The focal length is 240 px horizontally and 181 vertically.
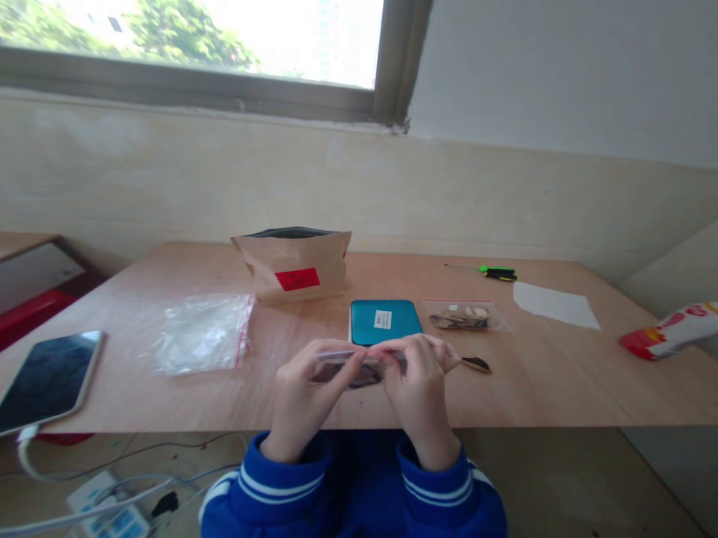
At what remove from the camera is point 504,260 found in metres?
0.70

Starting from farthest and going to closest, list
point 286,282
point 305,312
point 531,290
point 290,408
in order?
point 531,290, point 305,312, point 286,282, point 290,408

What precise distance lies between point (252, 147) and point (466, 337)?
667 mm

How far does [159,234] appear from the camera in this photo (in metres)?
0.68

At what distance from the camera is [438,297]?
0.55m

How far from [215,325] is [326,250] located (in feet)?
0.84

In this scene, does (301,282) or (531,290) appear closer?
(301,282)

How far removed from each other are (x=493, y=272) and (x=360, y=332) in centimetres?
43.9

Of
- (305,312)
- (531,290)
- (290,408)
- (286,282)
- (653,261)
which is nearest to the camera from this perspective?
(290,408)

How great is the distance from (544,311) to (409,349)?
0.47 metres

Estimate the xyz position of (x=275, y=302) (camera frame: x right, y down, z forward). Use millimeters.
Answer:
(-174, 95, 514)

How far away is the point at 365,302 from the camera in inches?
18.91

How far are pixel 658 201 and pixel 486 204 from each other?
1.387 ft

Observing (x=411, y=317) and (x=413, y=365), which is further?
(x=411, y=317)

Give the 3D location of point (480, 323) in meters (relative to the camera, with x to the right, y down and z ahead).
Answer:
(0.234, 0.139, 0.442)

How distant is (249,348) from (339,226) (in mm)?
412

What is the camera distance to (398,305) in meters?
0.47

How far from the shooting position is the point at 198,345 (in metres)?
0.39

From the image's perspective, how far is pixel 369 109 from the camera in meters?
0.45

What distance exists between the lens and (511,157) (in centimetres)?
49.3

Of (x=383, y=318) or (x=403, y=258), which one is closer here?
(x=383, y=318)

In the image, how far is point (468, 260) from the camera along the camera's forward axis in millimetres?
681

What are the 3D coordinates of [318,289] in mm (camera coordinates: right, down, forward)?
(-79, 53, 484)
